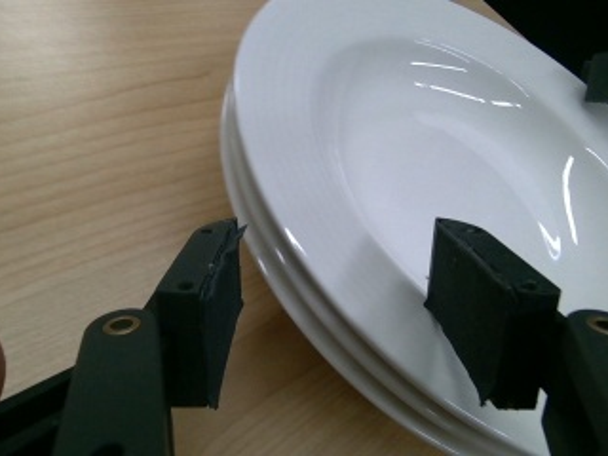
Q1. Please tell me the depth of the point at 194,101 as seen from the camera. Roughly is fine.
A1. 19 centimeters

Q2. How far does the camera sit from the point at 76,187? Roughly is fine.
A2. 14 centimeters

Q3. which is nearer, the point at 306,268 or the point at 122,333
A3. the point at 122,333

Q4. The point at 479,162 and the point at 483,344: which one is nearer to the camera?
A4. the point at 483,344

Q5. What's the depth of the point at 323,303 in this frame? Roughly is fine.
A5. 9 centimeters

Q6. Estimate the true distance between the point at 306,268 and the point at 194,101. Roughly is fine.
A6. 13 centimeters

